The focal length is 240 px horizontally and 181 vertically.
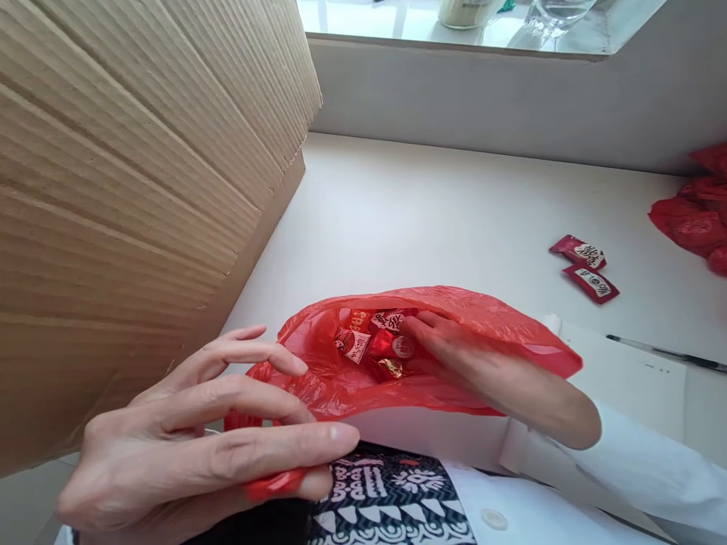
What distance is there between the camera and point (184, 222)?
133 millimetres

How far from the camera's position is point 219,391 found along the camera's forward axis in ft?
0.28

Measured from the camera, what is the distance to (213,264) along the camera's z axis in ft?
0.51

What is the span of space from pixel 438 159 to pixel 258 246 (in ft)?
1.24

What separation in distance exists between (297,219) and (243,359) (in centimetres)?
36.0

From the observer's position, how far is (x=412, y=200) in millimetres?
436

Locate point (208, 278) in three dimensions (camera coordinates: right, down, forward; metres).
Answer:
(-0.107, 0.006, 0.155)

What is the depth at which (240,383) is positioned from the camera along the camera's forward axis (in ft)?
0.30

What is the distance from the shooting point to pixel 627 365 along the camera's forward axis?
31.9cm

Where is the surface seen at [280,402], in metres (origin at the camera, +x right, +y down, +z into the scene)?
(-0.035, 0.071, 0.095)

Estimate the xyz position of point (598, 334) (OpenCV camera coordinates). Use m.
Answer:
(0.294, 0.104, 0.334)

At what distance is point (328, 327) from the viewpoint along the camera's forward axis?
241mm

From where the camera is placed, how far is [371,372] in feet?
0.90

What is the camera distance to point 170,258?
12.8 cm

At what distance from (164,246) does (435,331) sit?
0.22m
